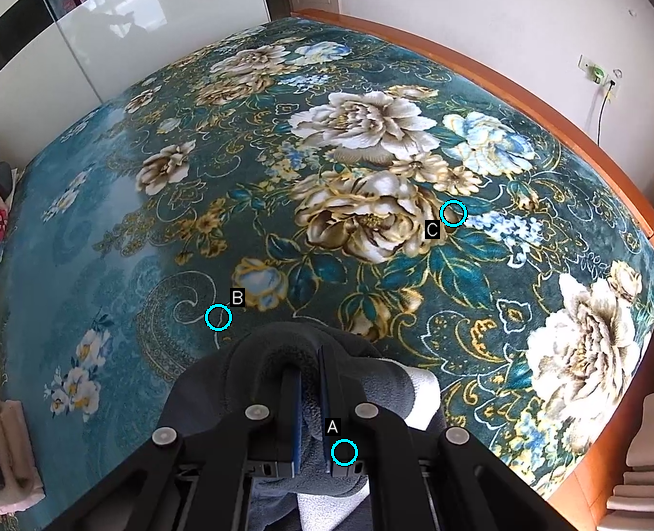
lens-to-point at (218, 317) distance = 375mm
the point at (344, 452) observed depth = 67mm
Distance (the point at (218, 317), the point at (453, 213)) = 369mm
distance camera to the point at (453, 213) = 412mm
